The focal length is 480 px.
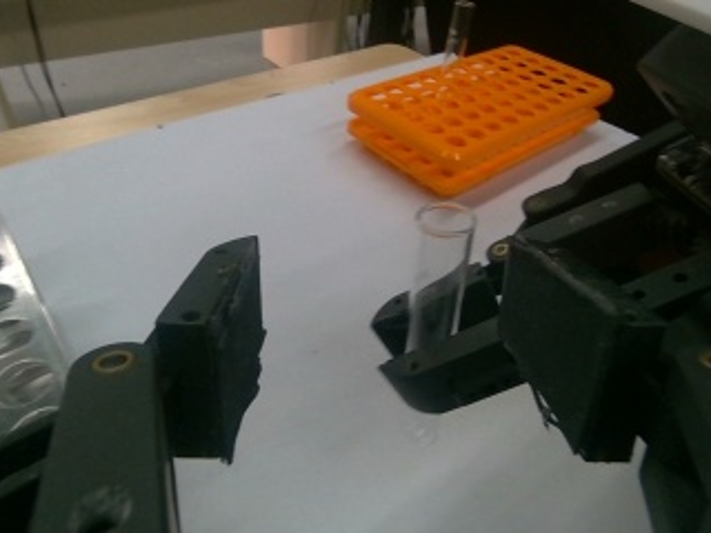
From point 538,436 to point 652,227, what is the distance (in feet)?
0.444

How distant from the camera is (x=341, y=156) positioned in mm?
423

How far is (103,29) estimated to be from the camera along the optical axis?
1290 mm

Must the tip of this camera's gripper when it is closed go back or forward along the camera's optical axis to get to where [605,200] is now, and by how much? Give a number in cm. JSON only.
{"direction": "forward", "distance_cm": 4.4}

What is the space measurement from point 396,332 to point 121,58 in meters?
2.454

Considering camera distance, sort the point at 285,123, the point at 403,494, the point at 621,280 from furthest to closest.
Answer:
the point at 285,123
the point at 403,494
the point at 621,280

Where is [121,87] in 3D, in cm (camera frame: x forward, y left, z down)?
(194.0, 96.9, -73.9)

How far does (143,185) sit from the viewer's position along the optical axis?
36.6 cm

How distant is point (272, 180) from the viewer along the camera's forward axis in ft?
1.265

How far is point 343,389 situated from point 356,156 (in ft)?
0.770

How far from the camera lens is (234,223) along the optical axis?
344 millimetres

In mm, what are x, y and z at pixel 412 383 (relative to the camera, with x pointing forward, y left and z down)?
(137, -16, 33)

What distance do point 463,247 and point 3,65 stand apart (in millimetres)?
1572

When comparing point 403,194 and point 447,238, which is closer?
point 447,238

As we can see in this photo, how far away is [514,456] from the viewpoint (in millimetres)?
238

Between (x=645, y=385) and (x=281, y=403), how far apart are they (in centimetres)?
20.0

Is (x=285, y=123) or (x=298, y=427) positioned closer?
(x=298, y=427)

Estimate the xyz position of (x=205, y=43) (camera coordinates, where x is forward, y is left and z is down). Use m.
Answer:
(2.327, 0.738, -1.097)

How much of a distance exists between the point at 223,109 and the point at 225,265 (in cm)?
42.1

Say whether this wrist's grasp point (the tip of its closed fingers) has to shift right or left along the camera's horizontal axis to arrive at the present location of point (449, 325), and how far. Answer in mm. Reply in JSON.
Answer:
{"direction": "right", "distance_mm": 22}

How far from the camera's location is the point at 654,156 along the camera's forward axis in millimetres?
158

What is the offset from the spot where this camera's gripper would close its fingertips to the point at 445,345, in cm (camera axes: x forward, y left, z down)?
(2.5, -2.1, 2.0)

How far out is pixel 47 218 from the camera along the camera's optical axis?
32.7cm

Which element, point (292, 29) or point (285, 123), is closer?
point (285, 123)

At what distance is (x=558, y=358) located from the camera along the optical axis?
83 millimetres

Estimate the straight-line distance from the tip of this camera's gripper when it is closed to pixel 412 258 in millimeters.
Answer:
225

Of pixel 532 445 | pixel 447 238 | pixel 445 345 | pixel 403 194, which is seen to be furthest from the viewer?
pixel 403 194
